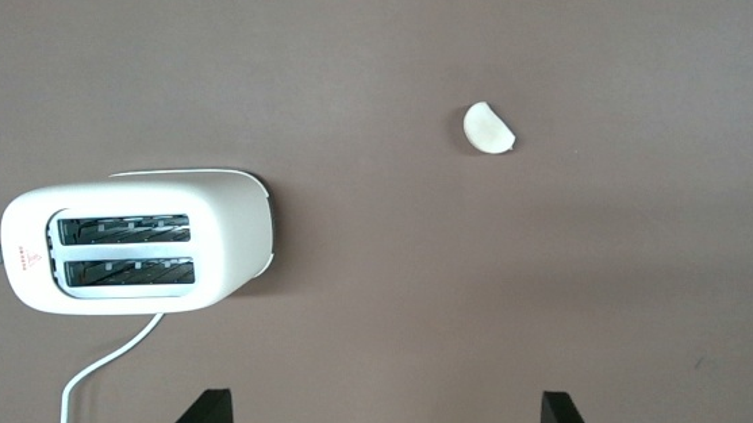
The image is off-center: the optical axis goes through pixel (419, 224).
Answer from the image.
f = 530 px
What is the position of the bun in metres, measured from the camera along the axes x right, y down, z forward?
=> (0.082, -0.110, 0.606)
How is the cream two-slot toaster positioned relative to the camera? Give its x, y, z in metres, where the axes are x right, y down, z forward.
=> (-0.296, 0.016, 0.539)
